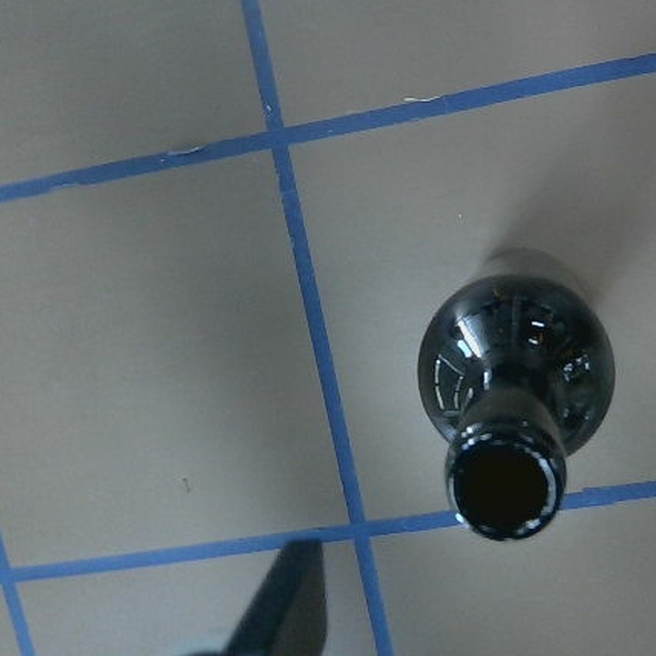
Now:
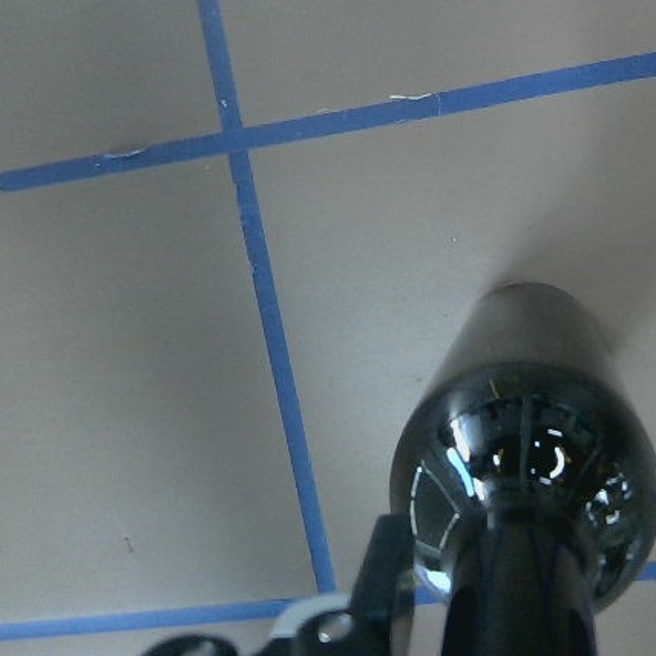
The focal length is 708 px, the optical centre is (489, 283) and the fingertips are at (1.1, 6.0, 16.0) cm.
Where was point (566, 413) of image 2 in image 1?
[547, 310]
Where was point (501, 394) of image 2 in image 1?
[496, 297]
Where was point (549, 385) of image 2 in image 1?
[534, 290]
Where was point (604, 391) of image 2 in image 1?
[577, 299]
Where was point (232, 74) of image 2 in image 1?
[274, 83]
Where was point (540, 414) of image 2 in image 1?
[526, 309]
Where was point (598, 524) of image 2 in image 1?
[568, 383]
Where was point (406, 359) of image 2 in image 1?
[422, 316]
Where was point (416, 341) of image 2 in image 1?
[429, 300]
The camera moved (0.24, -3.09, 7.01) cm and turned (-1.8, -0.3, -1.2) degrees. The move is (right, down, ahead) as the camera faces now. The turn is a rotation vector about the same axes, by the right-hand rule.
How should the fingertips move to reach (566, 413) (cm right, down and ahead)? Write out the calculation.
Match in image 1: (547, 310)
Lens distortion: small
With the camera's turn undone = (547, 310) rotated by (1.8, 0.3, 1.2) degrees = (550, 289)
Disparity in y = 289 - 413 = -124 px
Pixels from centre = 289 - 283 = 6 px
Depth = (focal length * move down - pixels from centre * move ahead) / disparity = (708 * (-3.09) - 6 * 7.01) / (-124) = (-2187.72 - 42.06) / (-124) = -2229.78 / (-124) = 18.0 cm
Right of the camera = (x - centre x) * depth / focal length = (566 - 489) * 18.0 / 708 = 2.0 cm
Down from the camera = (y - centre y) * depth / focal length = (413 - 283) * 18.0 / 708 = 3.3 cm
From the fingertips = (right, down, depth) - fingertips = (2.0, 3.3, 18.0) - (1.1, 6.0, 16.0) = (0.9, -2.7, 2.0) cm
If I closed now, would that point be between the fingertips? no
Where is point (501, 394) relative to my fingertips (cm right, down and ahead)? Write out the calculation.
Match in image 1: (496, 297)
Lens distortion: small
With the camera's turn undone = (496, 297) rotated by (1.8, 0.3, 1.2) degrees = (500, 275)
Disparity in y = 275 - 394 = -119 px
Pixels from centre = 275 - 283 = -8 px
Depth = (focal length * move down - pixels from centre * move ahead) / disparity = (708 * (-3.09) - (-8) * 7.01) / (-119) = (-2187.72 - (-56.08)) / (-119) = -2131.64 / (-119) = 17.9 cm
Right of the camera = (x - centre x) * depth / focal length = (501 - 489) * 17.9 / 708 = 0.3 cm
Down from the camera = (y - centre y) * depth / focal length = (394 - 283) * 17.9 / 708 = 2.8 cm
From the fingertips = (right, down, depth) - fingertips = (0.3, 2.8, 17.9) - (1.1, 6.0, 16.0) = (-0.8, -3.2, 1.9) cm
If I closed now, would that point be between the fingertips? no
